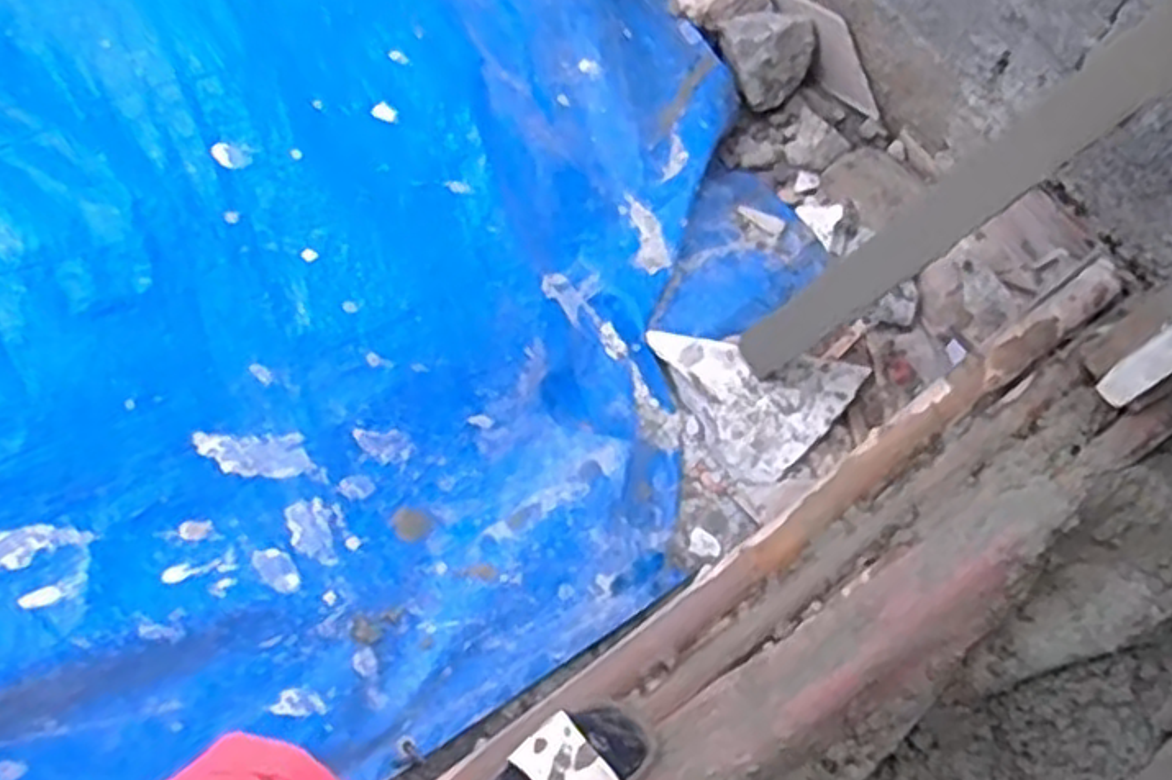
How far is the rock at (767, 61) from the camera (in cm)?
173.2
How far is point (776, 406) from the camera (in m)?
1.46
